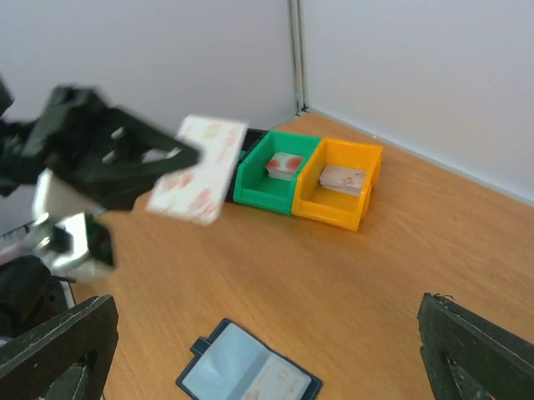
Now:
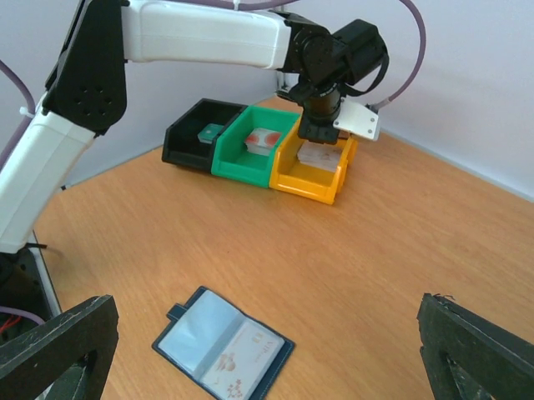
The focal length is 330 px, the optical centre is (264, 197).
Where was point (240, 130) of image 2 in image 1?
[261, 155]
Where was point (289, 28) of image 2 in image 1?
moved
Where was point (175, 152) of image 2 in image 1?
hidden
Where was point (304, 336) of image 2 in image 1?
[331, 373]
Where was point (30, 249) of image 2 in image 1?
[60, 282]
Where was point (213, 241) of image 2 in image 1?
[236, 270]
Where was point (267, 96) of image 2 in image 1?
[287, 119]
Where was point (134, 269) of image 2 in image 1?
[159, 300]
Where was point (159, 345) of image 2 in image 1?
[183, 381]
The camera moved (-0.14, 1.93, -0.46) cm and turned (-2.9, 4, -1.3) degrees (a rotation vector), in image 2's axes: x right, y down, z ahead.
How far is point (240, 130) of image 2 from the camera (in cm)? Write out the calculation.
Match in image 1: (261, 155)
Lens distortion: small
With the camera's turn undone = (261, 155) rotated by (2.9, -4, 1.3) degrees = (239, 137)
Shift in y = 137 - 130 = 7 px, too small to triangulate
Depth by eye ≈ 68.2 cm
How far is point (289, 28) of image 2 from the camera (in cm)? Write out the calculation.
Match in image 1: it moved, so can't triangulate
Depth by eye ≈ 37.1 cm
